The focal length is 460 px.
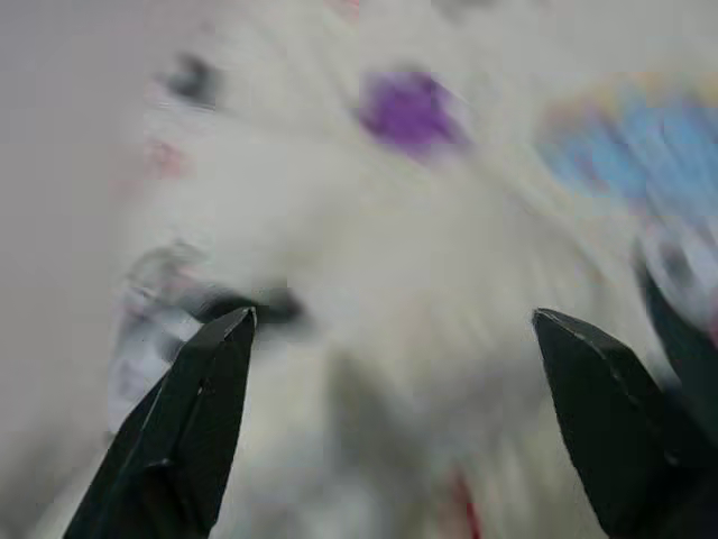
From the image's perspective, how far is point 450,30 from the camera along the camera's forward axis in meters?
0.462

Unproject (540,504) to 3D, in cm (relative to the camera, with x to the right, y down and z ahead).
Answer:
(9.5, 12.3, 23.9)

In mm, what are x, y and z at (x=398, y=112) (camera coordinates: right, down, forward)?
(37, -142, 420)

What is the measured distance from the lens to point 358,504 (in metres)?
0.210

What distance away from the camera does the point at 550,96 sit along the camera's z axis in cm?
38.5

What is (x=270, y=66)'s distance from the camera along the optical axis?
493mm

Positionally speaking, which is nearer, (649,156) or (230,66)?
(649,156)

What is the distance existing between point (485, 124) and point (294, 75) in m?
0.211

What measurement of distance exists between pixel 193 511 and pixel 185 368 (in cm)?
2.3

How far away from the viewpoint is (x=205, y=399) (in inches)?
3.05

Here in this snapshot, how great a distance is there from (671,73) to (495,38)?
0.156 m

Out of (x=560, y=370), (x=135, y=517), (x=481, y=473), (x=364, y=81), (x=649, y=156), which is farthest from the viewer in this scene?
(x=364, y=81)

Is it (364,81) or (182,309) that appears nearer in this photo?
(182,309)

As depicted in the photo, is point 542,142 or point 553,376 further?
point 542,142

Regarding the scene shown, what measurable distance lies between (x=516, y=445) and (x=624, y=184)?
0.195 metres

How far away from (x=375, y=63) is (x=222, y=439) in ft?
1.478

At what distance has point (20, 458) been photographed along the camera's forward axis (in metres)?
0.307

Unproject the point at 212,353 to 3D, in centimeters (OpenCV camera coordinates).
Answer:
(-2.7, 1.6, 8.4)

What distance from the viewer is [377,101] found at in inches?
17.09

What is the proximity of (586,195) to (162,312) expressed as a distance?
11.72 inches

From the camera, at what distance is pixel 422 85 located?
430 millimetres

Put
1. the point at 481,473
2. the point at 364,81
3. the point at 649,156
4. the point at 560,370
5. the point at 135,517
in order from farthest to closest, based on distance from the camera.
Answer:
the point at 364,81, the point at 649,156, the point at 481,473, the point at 560,370, the point at 135,517

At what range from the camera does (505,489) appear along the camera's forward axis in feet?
0.804
